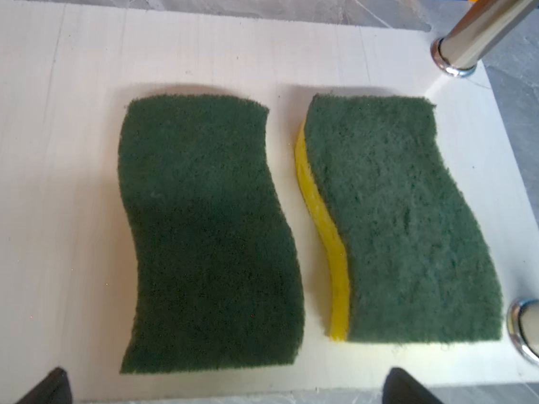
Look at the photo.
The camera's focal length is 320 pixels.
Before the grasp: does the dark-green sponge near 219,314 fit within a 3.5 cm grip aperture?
no

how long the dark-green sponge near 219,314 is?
11 cm

